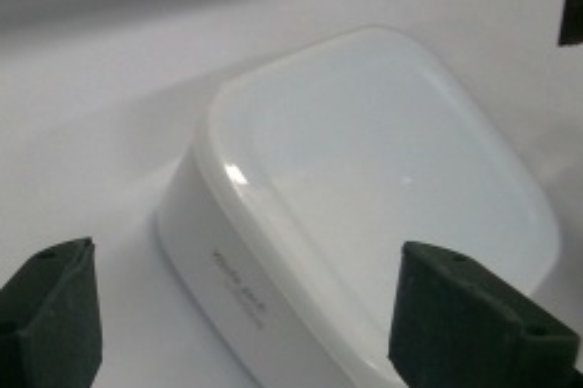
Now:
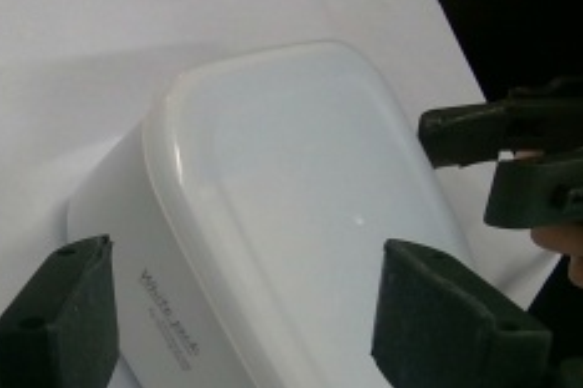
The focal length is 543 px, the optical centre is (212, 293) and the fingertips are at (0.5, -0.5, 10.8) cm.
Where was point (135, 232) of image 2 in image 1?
[204, 221]
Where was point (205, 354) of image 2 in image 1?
[273, 313]
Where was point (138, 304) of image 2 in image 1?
[213, 277]
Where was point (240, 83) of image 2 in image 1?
[279, 85]
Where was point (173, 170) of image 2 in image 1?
[222, 169]
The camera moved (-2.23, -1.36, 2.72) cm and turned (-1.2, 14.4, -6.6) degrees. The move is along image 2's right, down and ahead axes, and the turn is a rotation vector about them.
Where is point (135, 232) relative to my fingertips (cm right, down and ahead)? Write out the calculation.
In image 1: (204, 221)
Lens distortion: small
With the camera's turn undone = (204, 221) rotated by (1.2, -14.4, 6.6) degrees = (74, 198)
Disparity in x = 74 - 135 = -61 px
Pixels from centre = 74 - 212 = -138 px
Depth = (focal length × move right - pixels from centre × move ahead) / disparity = (543 × (-2.23) - (-138) × 2.72) / (-61) = (-1210.89 - (-375.36)) / (-61) = -835.53 / (-61) = 13.7 cm
Right of the camera = (x - centre x) × depth / focal length = (135 - 212) × 13.7 / 543 = -1.9 cm
Down from the camera = (y - centre y) × depth / focal length = (232 - 293) × 13.7 / 543 = -1.5 cm
Offset = (right, down, depth) - fingertips = (-1.9, -1.5, 13.7) - (0.5, -0.5, 10.8) = (-2.4, -1.0, 2.9) cm
Between the fingers? no
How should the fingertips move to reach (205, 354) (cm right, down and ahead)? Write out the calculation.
In image 1: (273, 313)
Lens distortion: small
With the camera's turn undone = (273, 313) rotated by (1.2, -14.4, 6.6) degrees = (134, 301)
Disparity in x = 134 - 205 = -71 px
Pixels from centre = 134 - 212 = -78 px
Depth = (focal length × move right - pixels from centre × move ahead) / disparity = (543 × (-2.23) - (-78) × 2.72) / (-71) = (-1210.89 - (-212.16)) / (-71) = -998.73 / (-71) = 14.1 cm
Right of the camera = (x - centre x) × depth / focal length = (205 - 212) × 14.1 / 543 = -0.2 cm
Down from the camera = (y - centre y) × depth / focal length = (354 - 293) × 14.1 / 543 = 1.6 cm
Offset = (right, down, depth) - fingertips = (-0.2, 1.6, 14.1) - (0.5, -0.5, 10.8) = (-0.7, 2.1, 3.3) cm
Between the fingers? no
